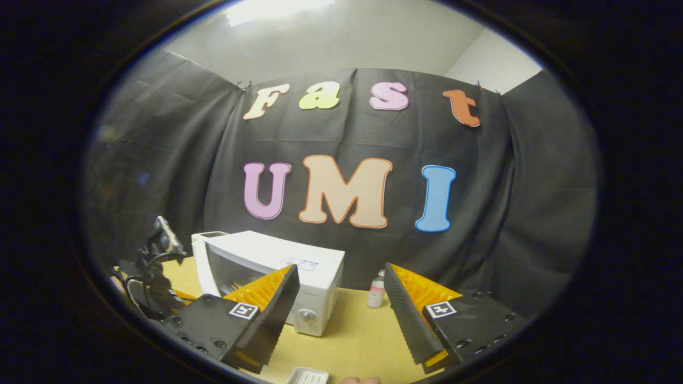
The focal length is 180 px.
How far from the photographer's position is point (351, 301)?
0.564m

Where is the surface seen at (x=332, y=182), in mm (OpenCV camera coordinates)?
(-46, -60, 700)

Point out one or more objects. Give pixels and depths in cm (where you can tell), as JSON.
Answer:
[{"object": "small bottle", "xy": [376, 290], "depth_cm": 52.1}, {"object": "tray", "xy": [308, 376]}, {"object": "microwave", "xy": [315, 266], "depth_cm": 40.9}]

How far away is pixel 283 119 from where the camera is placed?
759mm

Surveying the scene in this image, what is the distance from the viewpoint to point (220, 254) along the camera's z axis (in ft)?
1.224

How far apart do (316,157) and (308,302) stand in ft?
2.016

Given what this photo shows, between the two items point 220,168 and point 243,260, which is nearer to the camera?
point 243,260

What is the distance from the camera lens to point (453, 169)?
61.9 centimetres

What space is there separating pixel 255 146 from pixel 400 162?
0.710 m

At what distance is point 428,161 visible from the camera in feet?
2.106

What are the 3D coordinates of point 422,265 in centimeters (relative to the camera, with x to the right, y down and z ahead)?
(34.2, 34.6, 63.1)

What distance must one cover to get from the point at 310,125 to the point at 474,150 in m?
0.782

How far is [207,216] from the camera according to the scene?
2.505 ft

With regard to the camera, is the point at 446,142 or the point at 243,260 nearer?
the point at 243,260

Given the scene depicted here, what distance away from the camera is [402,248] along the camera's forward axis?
64.9 centimetres

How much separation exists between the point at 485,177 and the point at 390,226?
1.715 feet

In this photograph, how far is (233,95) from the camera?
84.0 cm

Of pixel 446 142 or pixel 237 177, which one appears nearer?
pixel 446 142
